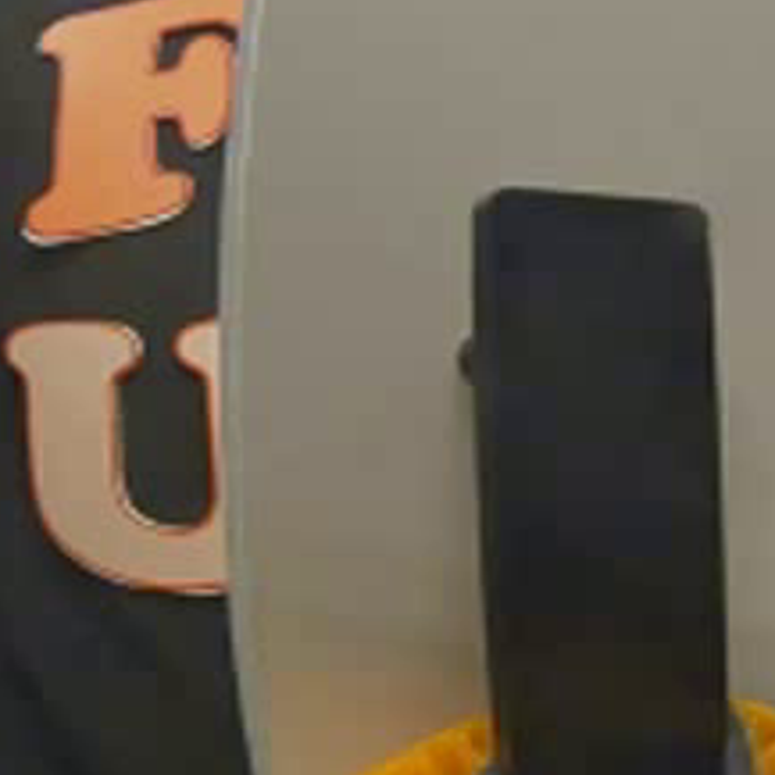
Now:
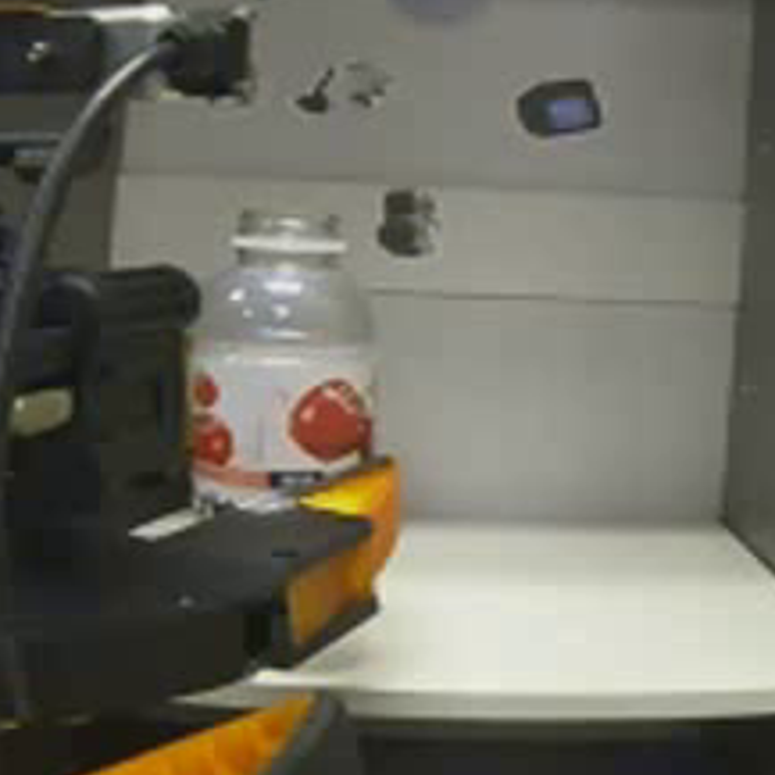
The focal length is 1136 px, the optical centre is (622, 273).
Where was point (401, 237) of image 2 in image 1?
out of view
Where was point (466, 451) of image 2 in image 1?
out of view
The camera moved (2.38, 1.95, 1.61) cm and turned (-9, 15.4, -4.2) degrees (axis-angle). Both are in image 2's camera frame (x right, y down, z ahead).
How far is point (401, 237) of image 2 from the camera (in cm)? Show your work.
Match in image 1: out of view, so can't triangulate
Estimated depth ≈ 64.0 cm
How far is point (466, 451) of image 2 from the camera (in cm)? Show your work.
Match in image 1: out of view, so can't triangulate
Estimated depth ≈ 64.3 cm
